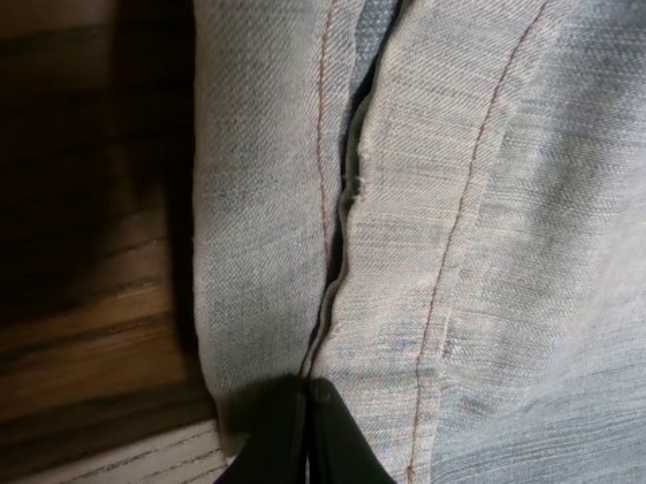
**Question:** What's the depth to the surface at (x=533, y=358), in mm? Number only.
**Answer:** 119

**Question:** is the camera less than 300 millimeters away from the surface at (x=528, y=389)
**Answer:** yep

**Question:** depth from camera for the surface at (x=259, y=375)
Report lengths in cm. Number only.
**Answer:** 9.1

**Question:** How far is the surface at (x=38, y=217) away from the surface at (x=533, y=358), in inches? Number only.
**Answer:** 4.7

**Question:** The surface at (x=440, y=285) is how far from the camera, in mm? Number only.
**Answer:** 103

